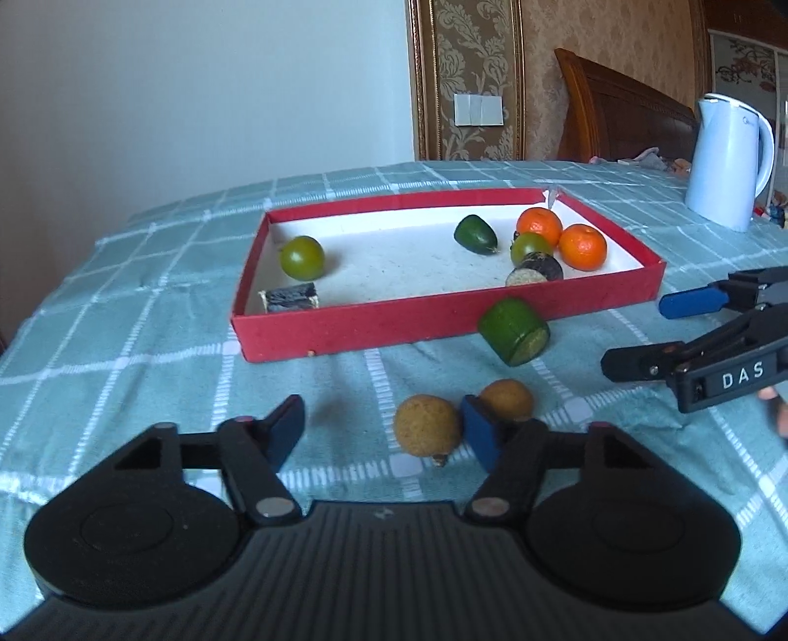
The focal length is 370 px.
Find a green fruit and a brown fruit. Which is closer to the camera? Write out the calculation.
Green fruit: pixel (302, 259), depth ≈ 26.9 cm
Brown fruit: pixel (428, 428), depth ≈ 14.4 cm
Comparison: 14.4 < 26.9
Closer to the camera: brown fruit
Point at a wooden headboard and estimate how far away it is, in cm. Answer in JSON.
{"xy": [616, 116], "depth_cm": 109.5}
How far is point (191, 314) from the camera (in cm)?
26.1
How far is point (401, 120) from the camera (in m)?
0.856
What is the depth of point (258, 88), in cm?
69.2
